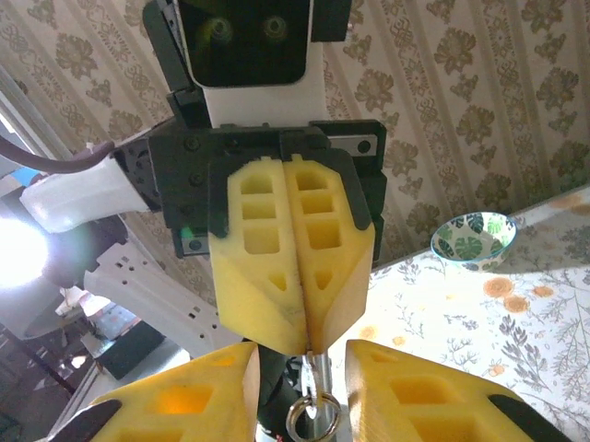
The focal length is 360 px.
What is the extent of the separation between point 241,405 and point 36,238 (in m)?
0.401

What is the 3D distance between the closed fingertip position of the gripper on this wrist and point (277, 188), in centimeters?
5.3

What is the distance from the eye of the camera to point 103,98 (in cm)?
62.0

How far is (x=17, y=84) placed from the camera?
2.001 ft

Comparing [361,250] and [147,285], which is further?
[147,285]

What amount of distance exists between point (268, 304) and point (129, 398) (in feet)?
0.127

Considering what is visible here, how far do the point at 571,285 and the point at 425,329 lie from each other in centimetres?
19.5

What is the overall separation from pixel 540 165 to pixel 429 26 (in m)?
0.338

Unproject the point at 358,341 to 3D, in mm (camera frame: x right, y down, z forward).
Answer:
(15, 29, 86)

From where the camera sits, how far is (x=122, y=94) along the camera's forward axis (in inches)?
24.30

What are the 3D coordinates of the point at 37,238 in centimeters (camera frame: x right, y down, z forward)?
(-27.2, 1.9, 37.2)

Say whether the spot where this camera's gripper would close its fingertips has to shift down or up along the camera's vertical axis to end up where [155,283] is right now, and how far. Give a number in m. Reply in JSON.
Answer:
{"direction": "down", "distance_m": 0.038}

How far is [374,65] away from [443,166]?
0.746 feet

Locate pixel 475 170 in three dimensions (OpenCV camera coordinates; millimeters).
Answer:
(336, -95, 678)

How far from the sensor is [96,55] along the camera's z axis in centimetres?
59.0

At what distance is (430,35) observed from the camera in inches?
22.71

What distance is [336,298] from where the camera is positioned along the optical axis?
96 mm

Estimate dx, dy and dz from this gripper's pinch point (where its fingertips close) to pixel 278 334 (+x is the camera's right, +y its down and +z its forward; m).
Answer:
(-0.006, -0.005, 0.003)

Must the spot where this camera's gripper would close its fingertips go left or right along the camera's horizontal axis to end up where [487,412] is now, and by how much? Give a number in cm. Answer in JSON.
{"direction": "right", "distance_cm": 3.0}

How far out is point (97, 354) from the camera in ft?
2.434

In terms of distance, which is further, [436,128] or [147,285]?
[436,128]

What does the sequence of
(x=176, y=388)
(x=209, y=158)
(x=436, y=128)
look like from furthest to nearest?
(x=436, y=128)
(x=209, y=158)
(x=176, y=388)

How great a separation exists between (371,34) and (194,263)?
0.550m

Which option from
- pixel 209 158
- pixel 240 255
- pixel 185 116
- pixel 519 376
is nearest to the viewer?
pixel 240 255

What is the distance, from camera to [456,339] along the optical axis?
0.479 metres

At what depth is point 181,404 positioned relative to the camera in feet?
0.239

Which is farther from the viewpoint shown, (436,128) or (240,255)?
(436,128)
